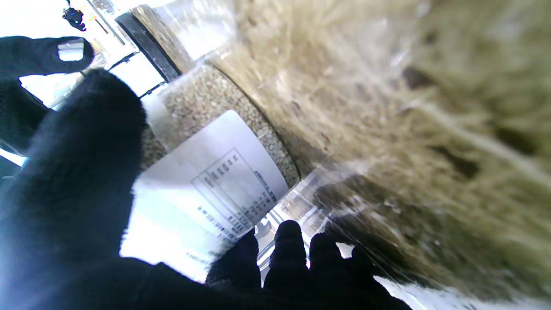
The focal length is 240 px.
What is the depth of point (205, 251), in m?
0.088
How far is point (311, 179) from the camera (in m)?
0.101
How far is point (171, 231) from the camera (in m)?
0.079
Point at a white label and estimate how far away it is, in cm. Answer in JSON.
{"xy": [207, 192], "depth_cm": 8.0}
